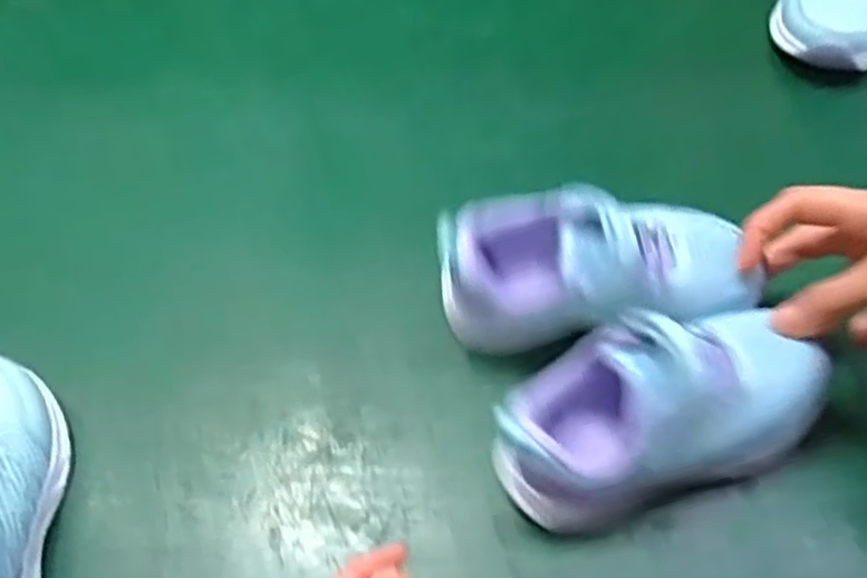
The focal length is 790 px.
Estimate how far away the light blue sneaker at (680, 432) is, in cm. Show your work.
Opposite edges: (494, 468), (825, 349)
Actual span across the line of sight ≈ 16.9 cm
Apparent span = √((825 - 494)² + (468 - 349)²) = 352 px
Distance = focal length · actual span / apparent span = 790 · 16.9 / 352 = 37.9 cm
